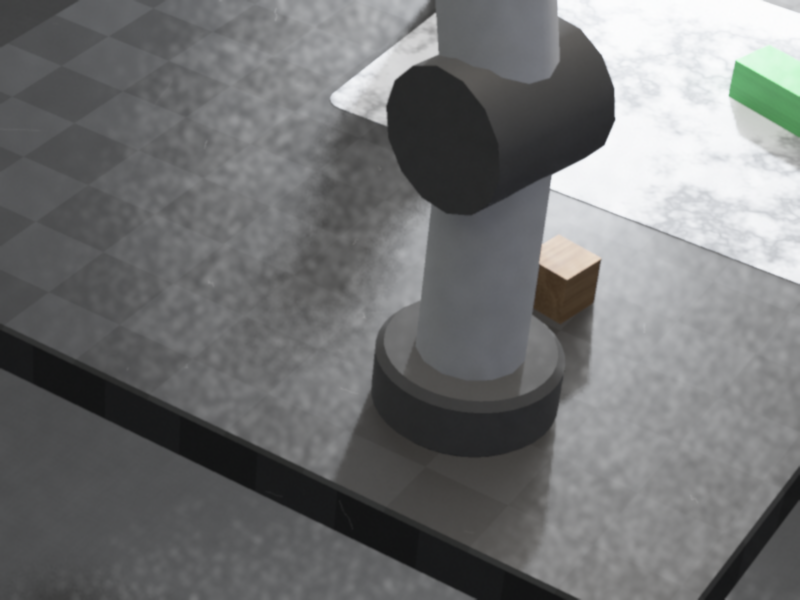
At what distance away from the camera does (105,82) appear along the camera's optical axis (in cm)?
134.4

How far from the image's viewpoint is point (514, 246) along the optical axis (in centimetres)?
104.2

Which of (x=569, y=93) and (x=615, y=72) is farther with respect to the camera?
(x=615, y=72)

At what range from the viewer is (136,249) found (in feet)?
3.97

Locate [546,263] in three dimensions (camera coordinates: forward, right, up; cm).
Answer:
(118.0, 7.6, 1.9)

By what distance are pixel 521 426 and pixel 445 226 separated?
110 millimetres

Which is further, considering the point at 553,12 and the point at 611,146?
the point at 611,146

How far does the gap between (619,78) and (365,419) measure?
0.38 meters

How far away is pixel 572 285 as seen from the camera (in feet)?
3.86

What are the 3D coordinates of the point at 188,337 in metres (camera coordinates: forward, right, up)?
(1.151, -0.108, -0.019)

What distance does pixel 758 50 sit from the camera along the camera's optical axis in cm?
138.7

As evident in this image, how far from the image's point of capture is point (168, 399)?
111.0cm

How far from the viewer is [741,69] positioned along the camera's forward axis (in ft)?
4.51

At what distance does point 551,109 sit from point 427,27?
0.44 meters

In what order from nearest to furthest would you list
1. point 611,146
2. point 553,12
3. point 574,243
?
point 553,12, point 574,243, point 611,146

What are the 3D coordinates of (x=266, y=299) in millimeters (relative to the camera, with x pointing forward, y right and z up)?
(1183, -70, 0)

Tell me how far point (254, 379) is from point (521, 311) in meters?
0.15

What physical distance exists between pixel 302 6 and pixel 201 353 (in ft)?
1.21

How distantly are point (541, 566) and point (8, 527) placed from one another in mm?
1062

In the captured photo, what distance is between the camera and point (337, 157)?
1299 mm

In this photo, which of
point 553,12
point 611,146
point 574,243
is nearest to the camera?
point 553,12

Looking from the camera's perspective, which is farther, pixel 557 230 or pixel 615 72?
pixel 615 72

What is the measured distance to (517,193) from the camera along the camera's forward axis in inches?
40.29
